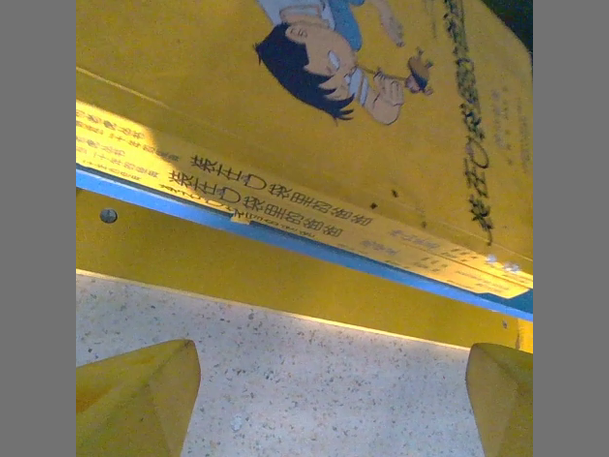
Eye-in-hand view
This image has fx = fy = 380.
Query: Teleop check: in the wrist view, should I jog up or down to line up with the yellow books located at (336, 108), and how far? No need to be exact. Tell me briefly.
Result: Approximately 50 millimetres up.
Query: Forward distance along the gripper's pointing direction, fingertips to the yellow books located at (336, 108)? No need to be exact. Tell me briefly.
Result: Looks like 62 millimetres.
